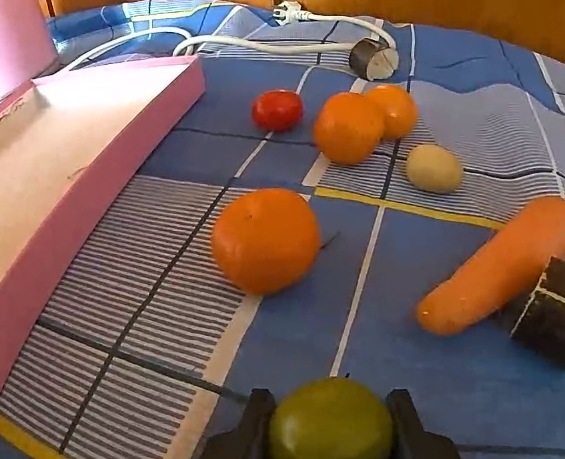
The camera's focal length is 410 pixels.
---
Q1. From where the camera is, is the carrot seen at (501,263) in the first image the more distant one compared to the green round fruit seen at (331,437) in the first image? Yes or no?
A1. yes

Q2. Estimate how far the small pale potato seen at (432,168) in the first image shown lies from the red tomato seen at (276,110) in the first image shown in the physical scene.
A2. 10.1 cm

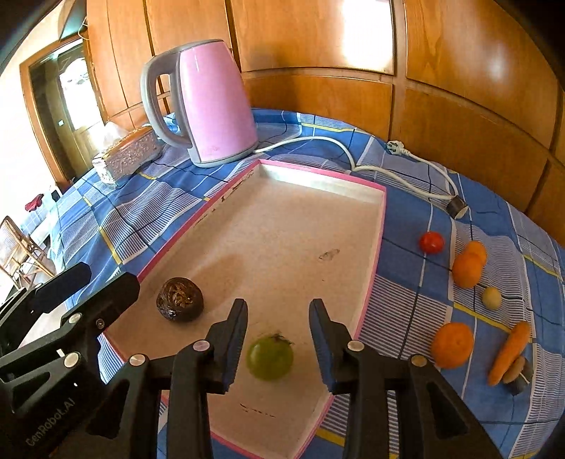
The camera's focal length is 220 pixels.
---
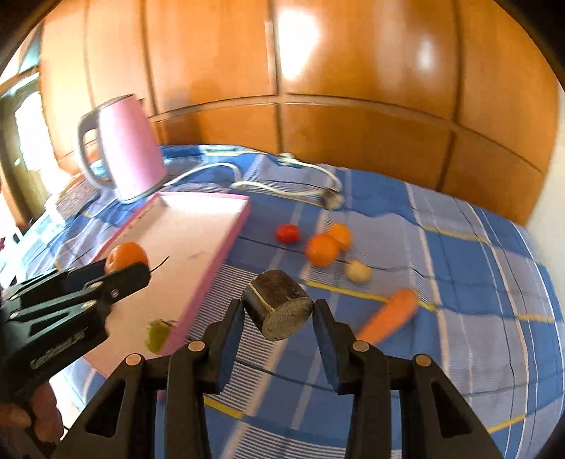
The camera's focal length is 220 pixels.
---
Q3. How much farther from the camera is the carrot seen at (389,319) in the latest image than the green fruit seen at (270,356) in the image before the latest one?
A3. 4.2 cm

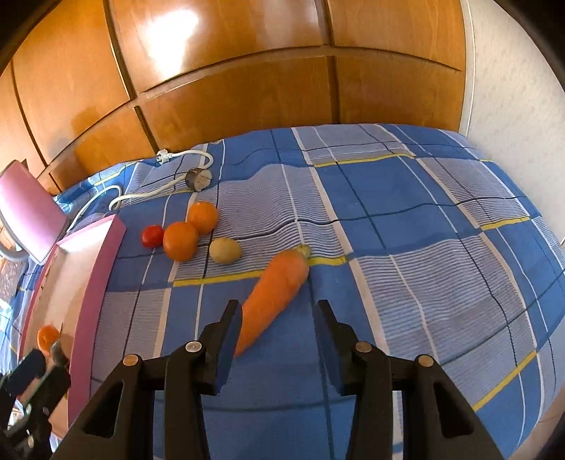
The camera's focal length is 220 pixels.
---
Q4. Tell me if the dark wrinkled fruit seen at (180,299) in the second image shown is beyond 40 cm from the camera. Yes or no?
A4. no

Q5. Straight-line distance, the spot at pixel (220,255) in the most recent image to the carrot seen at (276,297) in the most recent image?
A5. 7.0 cm

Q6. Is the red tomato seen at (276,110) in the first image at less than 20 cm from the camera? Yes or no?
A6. no

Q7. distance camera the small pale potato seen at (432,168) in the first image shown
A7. 18.7 cm

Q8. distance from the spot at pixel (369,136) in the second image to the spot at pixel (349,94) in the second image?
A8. 10.2 cm

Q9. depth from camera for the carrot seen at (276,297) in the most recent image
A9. 14.3 cm

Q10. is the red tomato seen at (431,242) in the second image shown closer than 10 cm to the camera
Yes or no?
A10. no

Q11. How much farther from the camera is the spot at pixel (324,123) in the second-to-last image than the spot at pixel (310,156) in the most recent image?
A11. 11.0 cm

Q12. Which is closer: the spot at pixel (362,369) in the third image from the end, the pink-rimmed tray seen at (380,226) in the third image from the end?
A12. the spot at pixel (362,369) in the third image from the end

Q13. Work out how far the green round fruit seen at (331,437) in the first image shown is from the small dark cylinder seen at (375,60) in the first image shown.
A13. 27.5 cm

